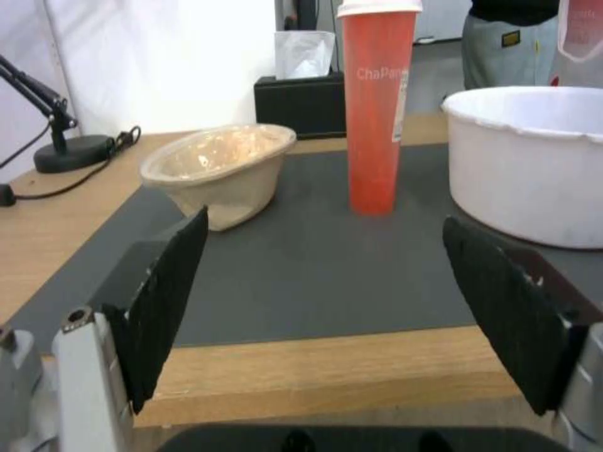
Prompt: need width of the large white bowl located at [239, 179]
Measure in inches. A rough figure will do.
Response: Approx. 6 inches.

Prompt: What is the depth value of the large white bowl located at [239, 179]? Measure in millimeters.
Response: Approx. 333 millimeters.

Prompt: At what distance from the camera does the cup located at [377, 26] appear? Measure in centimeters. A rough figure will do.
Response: Approx. 30 centimeters.

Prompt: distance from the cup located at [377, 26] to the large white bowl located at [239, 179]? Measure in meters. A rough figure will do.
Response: Approx. 0.18 meters.

